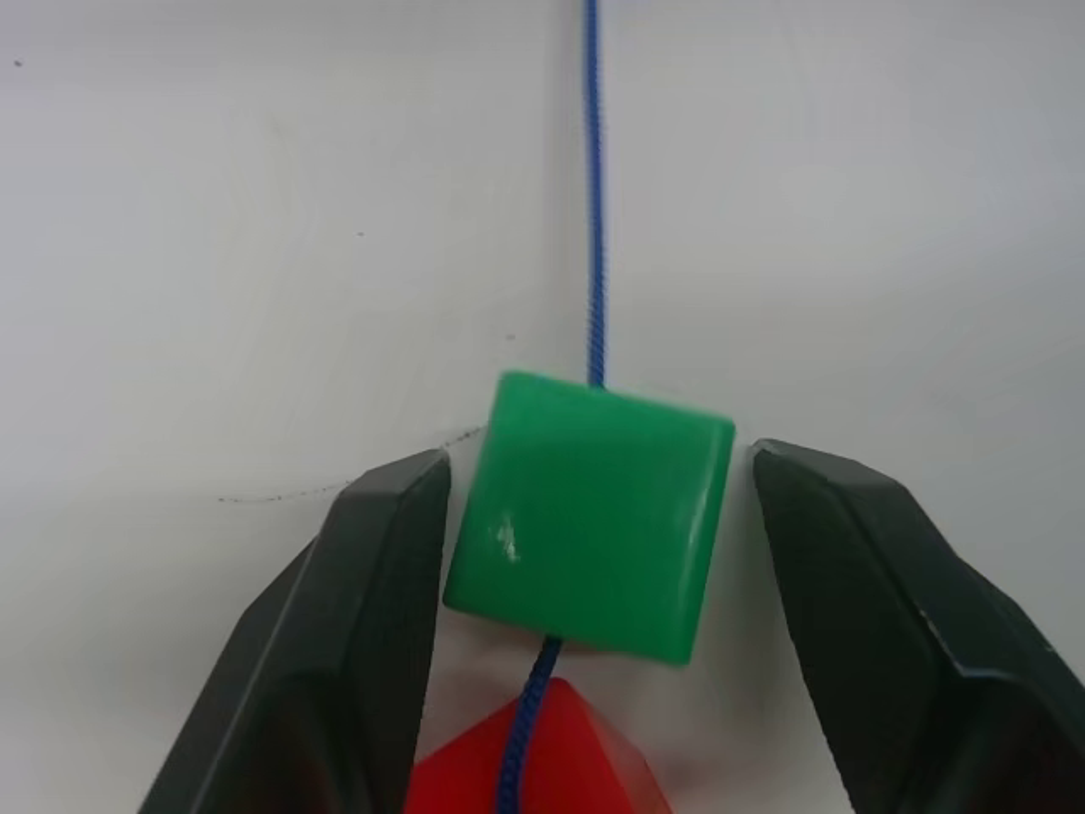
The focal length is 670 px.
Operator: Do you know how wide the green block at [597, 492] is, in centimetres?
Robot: Approx. 3.2 cm
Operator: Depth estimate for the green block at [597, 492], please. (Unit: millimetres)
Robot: Approx. 82 mm
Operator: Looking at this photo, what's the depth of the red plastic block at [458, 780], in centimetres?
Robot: Approx. 8.4 cm
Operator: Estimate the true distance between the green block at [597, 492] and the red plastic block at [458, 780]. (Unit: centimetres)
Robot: Approx. 4.1 cm
